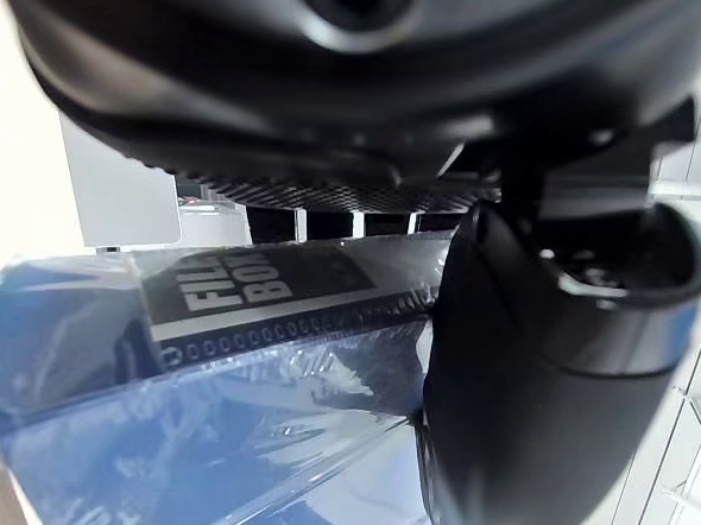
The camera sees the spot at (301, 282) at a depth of 77 millimetres.
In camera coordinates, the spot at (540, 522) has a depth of 59 millimetres.
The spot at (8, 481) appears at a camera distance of 123 millimetres.
